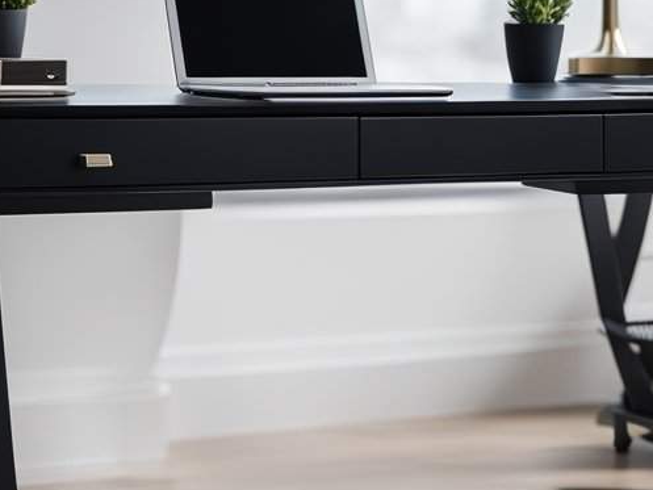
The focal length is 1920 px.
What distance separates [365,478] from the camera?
12.6ft

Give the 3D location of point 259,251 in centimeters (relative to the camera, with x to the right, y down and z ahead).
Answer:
(-15, 1, 431)

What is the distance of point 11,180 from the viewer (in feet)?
8.06

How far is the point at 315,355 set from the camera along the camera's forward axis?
14.4 feet

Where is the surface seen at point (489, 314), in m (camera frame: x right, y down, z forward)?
(0.39, 0.17, 4.62)

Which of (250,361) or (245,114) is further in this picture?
(250,361)

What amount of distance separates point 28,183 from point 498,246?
7.50 ft

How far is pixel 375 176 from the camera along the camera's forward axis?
8.76 feet

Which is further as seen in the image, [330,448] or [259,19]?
[330,448]

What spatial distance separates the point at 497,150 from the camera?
2739 mm

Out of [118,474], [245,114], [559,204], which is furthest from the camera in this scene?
[559,204]

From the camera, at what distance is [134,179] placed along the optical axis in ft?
8.31

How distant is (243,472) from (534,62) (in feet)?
3.66

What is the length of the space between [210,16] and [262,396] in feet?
5.26

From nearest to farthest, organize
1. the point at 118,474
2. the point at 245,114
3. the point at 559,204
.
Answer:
the point at 245,114
the point at 118,474
the point at 559,204

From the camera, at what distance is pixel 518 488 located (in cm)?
377

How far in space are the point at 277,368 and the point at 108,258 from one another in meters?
0.57

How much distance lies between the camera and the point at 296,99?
262 cm

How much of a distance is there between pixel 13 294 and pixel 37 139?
143 centimetres

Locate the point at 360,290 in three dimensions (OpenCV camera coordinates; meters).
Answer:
(0.08, 0.11, 4.43)

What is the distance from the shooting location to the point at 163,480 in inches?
150

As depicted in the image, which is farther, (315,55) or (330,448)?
(330,448)

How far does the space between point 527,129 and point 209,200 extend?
474 millimetres
